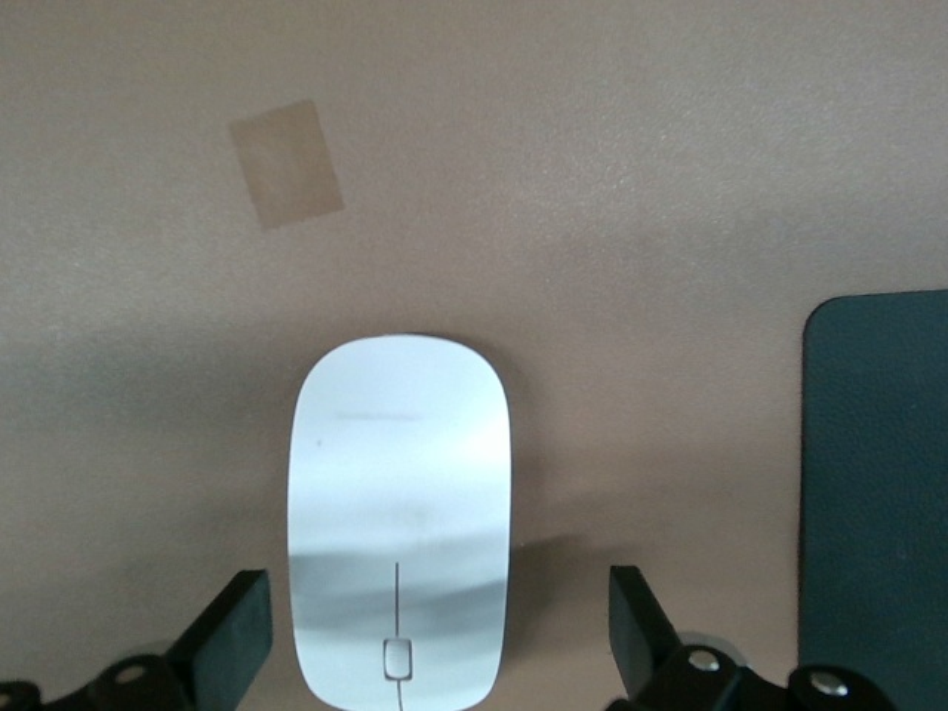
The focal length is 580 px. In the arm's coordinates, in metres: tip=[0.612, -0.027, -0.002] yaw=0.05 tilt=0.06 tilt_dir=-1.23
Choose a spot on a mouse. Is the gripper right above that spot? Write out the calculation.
Mouse: at (400, 519)
Spot straight below the gripper: (442, 579)
Offset right in the image ≈ -0.010 m
Offset up in the image ≈ 0.023 m
Image right, in the arm's axes = (cos(yaw), sin(yaw)) = (cos(0.05), sin(0.05)) = (0.999, 0.050)
Image up, in the arm's axes = (-sin(yaw), cos(yaw)) = (-0.050, 0.999)
Move = offset right × image right + offset up × image up = -0.010 × (0.999, 0.050) + 0.023 × (-0.050, 0.999) = (-0.011, 0.022) m
Target = tip + move = (0.612, -0.027) + (-0.011, 0.022) = (0.601, -0.005) m
Length of the move = √((-0.011)² + 0.022²) = 0.025 m
Lined up (within 0.02 m)? 0.025 ≥ 0.02, so no
